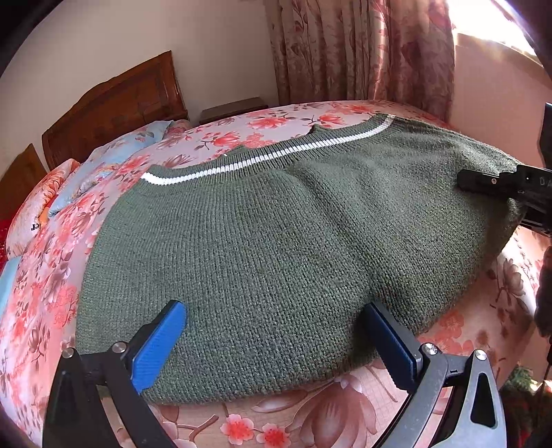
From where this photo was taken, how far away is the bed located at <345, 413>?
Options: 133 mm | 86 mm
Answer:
86 mm
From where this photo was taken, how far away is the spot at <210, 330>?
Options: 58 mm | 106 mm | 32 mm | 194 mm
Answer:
106 mm
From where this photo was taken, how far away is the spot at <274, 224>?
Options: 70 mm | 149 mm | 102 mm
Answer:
149 mm
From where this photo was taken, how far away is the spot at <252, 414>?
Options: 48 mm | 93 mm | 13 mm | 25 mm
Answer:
93 mm
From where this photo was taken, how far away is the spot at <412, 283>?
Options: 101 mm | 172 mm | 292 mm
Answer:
101 mm
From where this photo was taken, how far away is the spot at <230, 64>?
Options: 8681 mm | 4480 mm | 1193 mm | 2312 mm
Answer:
1193 mm
